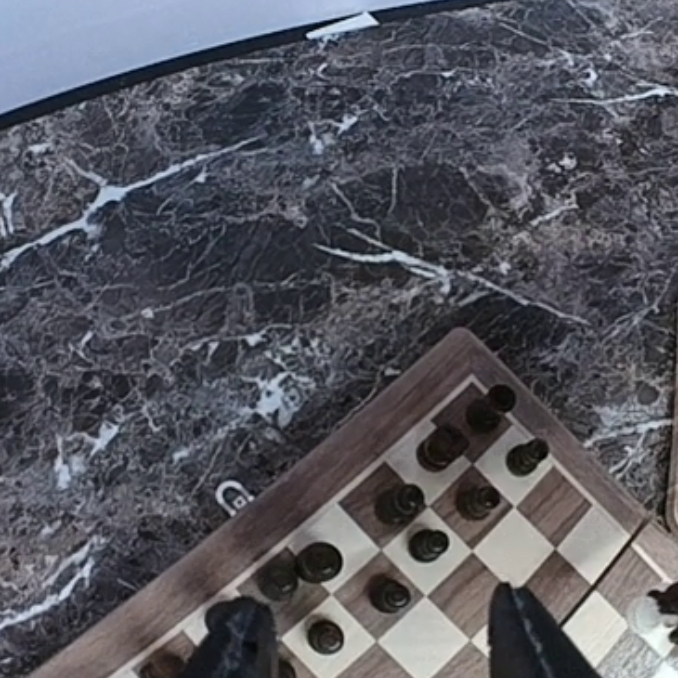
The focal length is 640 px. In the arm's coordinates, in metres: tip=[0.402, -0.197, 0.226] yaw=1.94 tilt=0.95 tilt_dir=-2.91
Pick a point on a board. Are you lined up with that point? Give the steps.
Board: at (567, 535)
Where the gripper would land if lowered straight down: (303, 614)
Gap right in the picture ≈ 0.128 m
Gap up in the picture ≈ 0.034 m
Picture right, in the arm's axes = (cos(yaw), sin(yaw)) = (cos(1.94), sin(1.94)) = (-0.361, 0.933)
Picture up, in the arm's axes = (-sin(yaw), cos(yaw)) = (-0.933, -0.361)
Move = gap right · picture right + gap up · picture up = 0.128 · (-0.361, 0.933) + 0.034 · (-0.933, -0.361) = (-0.078, 0.107) m
Target = tip + move = (0.402, -0.197) + (-0.078, 0.107) = (0.324, -0.090) m
Length of the move = √((-0.078)² + 0.107²) = 0.132 m
Lined up (within 0.02 m)? 0.132 ≥ 0.02, so no
